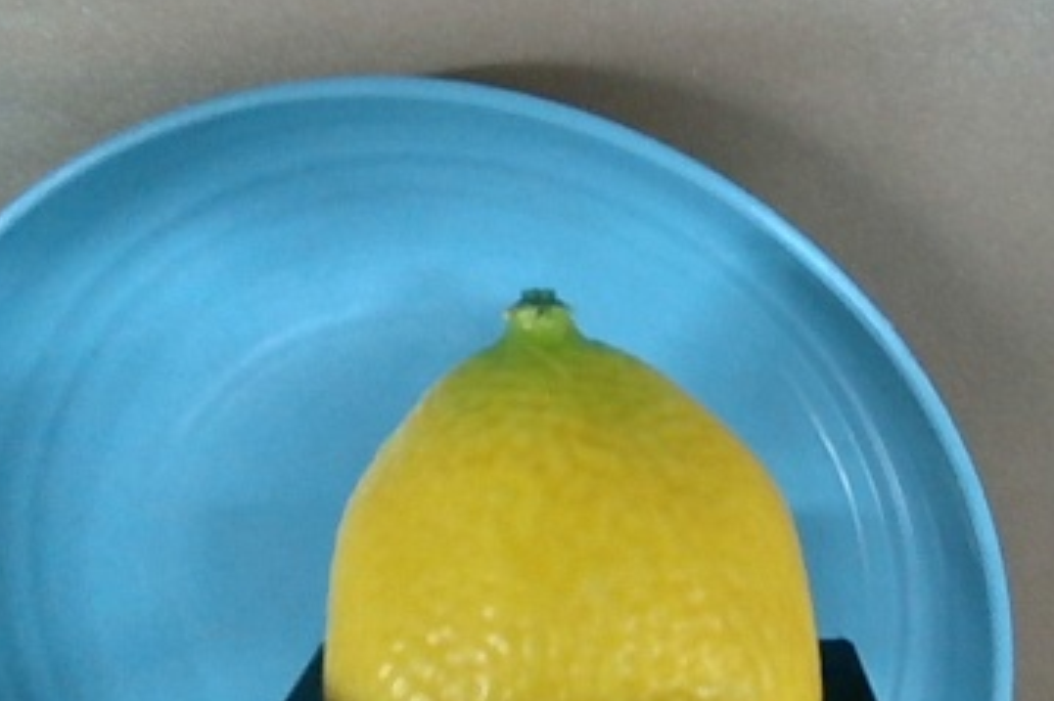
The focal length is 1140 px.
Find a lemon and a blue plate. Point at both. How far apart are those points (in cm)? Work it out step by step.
Lemon: pixel (576, 652), depth ≈ 10.9 cm
Blue plate: pixel (133, 409), depth ≈ 20.3 cm
Offset across the image ≈ 8.8 cm
Depth offset = 20.3 - 10.9 = 9.4 cm
Straight-line distance = sqrt(offset across the image^2 + depth offset^2) = sqrt(8.8^2 + 9.4^2) = 12.9 cm
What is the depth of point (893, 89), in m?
0.191
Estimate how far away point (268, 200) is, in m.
0.189
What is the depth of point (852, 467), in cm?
19.1
